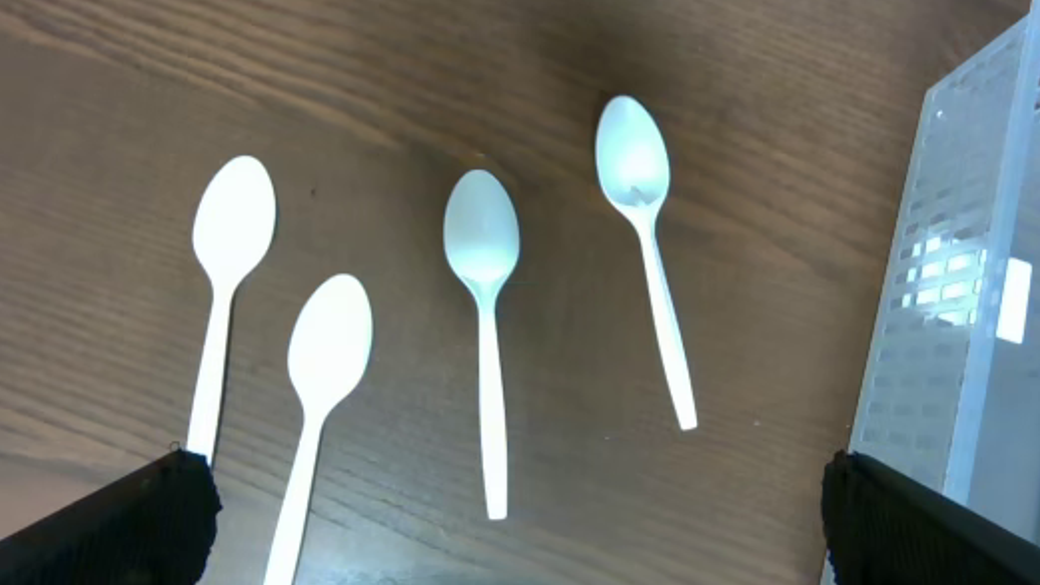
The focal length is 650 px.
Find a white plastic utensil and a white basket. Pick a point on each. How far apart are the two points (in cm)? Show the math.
White plastic utensil: pixel (482, 230), depth: about 32.1 cm
White basket: pixel (1001, 404), depth: about 32.9 cm
Offset in the image plane: about 28.0 cm
Depth offset = 32.9 - 32.1 = 0.8 cm
Total distance = sqrt(offset in the image plane^2 + depth offset^2) = sqrt(28.0^2 + 0.8^2) = 28.0 cm
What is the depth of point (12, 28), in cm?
32.5
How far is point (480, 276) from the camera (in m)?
0.317
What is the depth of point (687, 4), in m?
0.362
